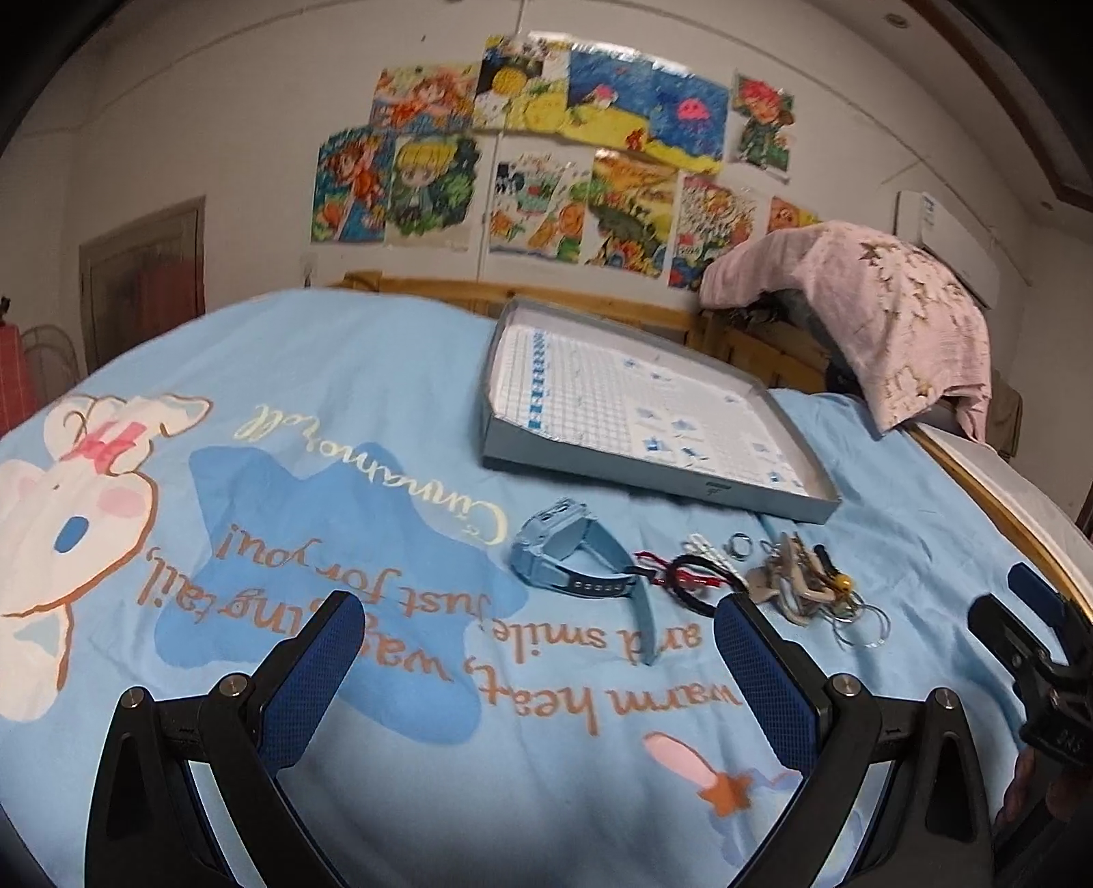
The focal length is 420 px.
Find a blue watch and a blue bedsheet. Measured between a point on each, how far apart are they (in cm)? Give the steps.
Blue watch: at (552, 535), depth ≈ 23.4 cm
Blue bedsheet: at (282, 451), depth ≈ 21.4 cm
Offset across the image ≈ 16.5 cm
Depth offset = 23.4 − 21.4 = 2.0 cm
Straight-line distance = √(offset across the image² + depth offset²) = √(16.5² + 2.0²) = 16.6 cm
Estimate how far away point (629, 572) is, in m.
0.227
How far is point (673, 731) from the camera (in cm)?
16.1
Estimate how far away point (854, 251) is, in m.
0.522
